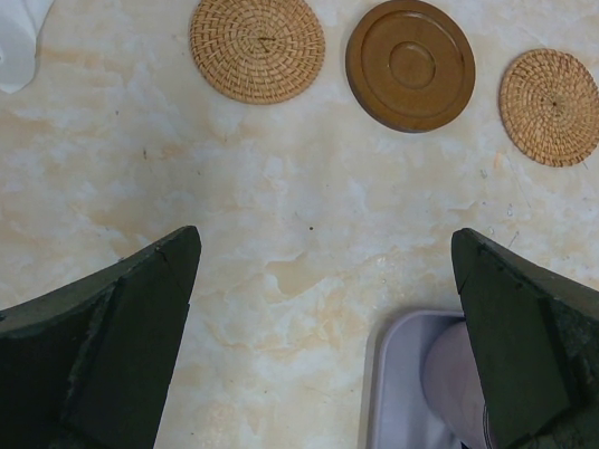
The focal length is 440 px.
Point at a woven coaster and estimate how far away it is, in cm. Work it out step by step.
Position in the image: (257, 40)
Endpoints: (189, 42), (324, 42)
Size in pixels = 324 - 189 = 135 px
Physical size: about 10.0 cm
Distance = focal length * physical size / size in pixels = 440 * 10.0 / 135 = 32.6 cm
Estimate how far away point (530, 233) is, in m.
0.365
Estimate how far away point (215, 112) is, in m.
0.315
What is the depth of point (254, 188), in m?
0.315
